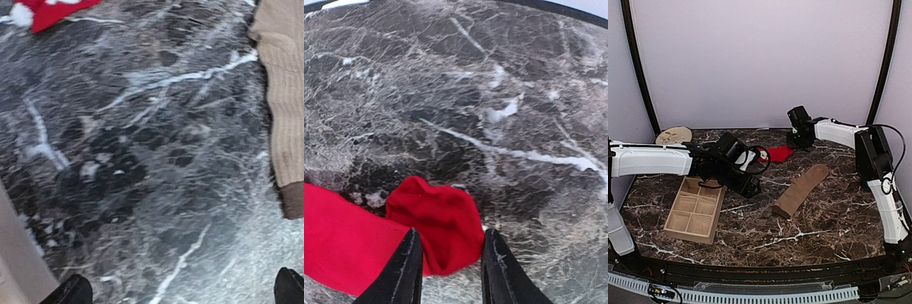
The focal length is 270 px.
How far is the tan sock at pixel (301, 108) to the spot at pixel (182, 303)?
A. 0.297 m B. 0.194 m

B

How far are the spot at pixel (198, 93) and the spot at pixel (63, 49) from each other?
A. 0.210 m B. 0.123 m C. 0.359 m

B

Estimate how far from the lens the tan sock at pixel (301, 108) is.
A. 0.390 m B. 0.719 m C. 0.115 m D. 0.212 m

D

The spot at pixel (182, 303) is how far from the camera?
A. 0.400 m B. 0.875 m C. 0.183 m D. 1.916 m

C

